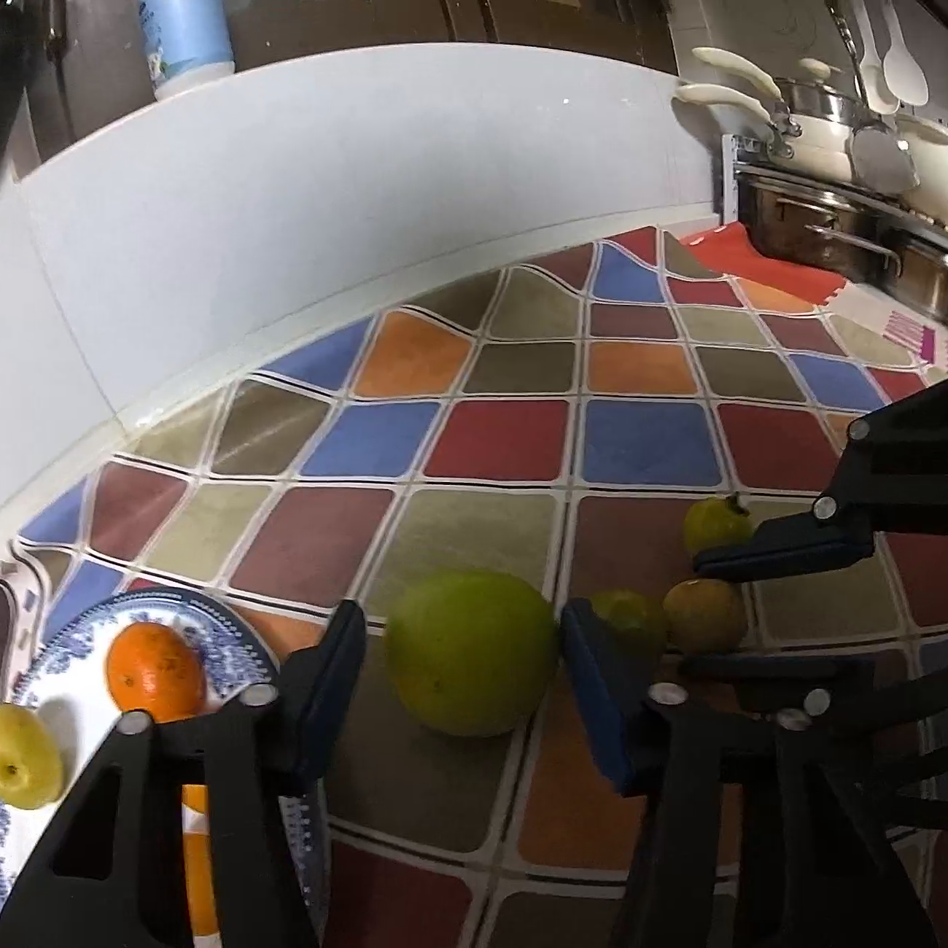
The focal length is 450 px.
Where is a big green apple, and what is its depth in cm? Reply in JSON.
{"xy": [472, 651], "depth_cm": 10.3}
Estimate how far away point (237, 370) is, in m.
0.260
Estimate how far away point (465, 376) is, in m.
0.282
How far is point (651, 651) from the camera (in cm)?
12.3
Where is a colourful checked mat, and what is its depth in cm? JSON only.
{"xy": [504, 445], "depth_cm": 22.3}
